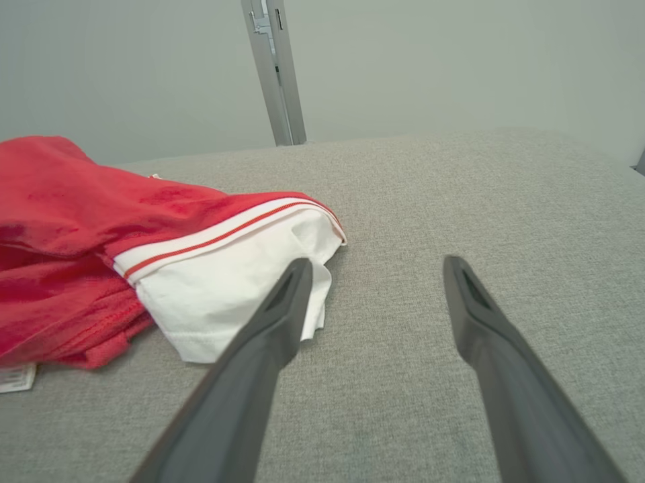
Question: How far from the camera would you say the spot at <94, 331> is, in centimetres?
Answer: Maybe 19.0 cm.

Question: Based on this photo, what's the distance between the spot at <469, 296> and the spot at <98, 400>, in centimetres?
Answer: Just about 19.5 cm.

Question: Along the viewing direction, how far away is the spot at <159, 238>, in centimetres?
Answer: The depth is 21.0 cm.

